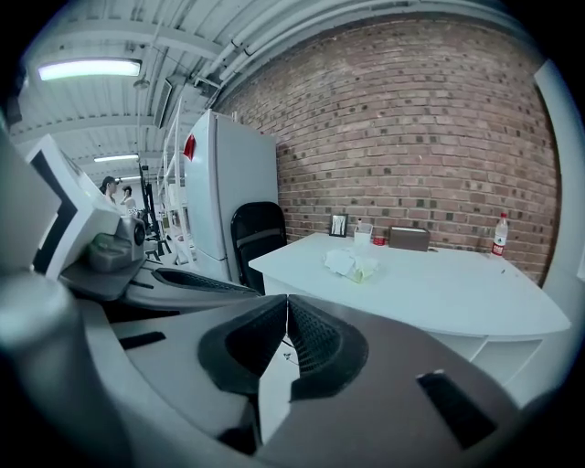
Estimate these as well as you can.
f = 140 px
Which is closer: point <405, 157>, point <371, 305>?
Point <371, 305>.
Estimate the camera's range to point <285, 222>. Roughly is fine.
45 in.
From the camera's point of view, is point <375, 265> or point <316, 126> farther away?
Point <316, 126>.
